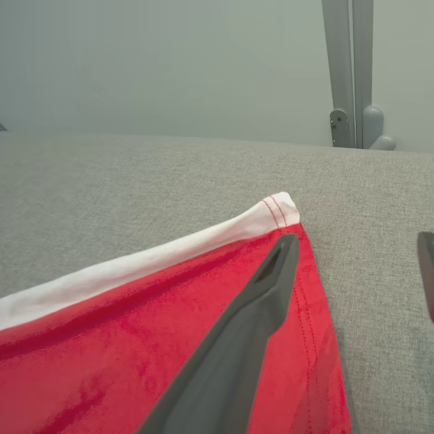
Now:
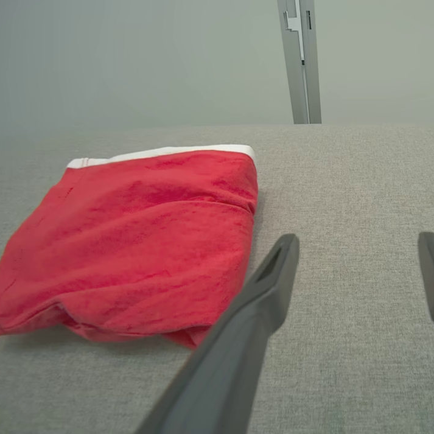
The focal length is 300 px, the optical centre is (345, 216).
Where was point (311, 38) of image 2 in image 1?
out of view
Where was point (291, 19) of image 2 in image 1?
out of view
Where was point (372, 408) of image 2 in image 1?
out of view
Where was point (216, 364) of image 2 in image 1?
on the gripper
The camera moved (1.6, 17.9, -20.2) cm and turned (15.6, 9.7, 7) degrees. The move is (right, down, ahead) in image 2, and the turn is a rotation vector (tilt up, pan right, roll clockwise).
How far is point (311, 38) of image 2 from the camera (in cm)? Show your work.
In image 1: out of view, so can't triangulate
Depth by eye ≈ 63.9 cm
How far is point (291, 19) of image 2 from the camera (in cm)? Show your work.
In image 1: out of view, so can't triangulate
Depth by eye ≈ 61.6 cm
